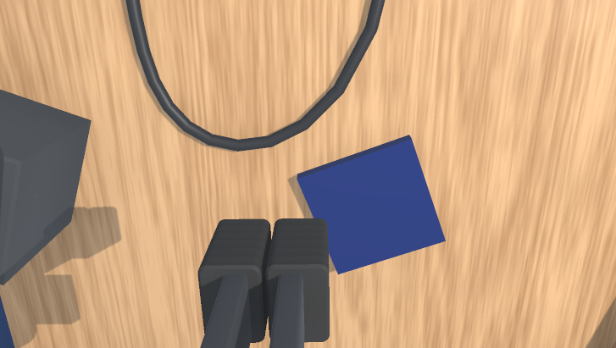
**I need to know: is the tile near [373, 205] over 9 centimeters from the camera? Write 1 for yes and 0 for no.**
1

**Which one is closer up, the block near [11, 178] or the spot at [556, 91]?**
block near [11, 178]

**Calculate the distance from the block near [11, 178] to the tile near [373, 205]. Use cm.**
14.2

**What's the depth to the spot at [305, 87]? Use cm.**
20.7

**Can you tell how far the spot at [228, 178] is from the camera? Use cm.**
22.5

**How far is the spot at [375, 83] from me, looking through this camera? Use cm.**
20.5

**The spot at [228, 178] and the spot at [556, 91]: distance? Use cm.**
14.8

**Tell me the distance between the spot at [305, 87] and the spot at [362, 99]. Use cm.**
2.5

